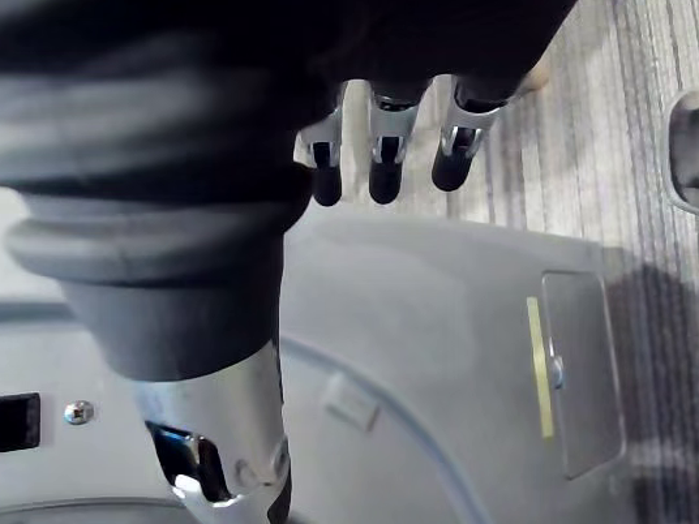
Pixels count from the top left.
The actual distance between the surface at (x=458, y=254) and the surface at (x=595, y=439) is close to 22cm.
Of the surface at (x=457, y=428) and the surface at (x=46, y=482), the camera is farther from the surface at (x=457, y=428).
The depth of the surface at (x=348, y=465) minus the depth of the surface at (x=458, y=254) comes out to -9cm.
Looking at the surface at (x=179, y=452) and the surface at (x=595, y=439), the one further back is the surface at (x=595, y=439).
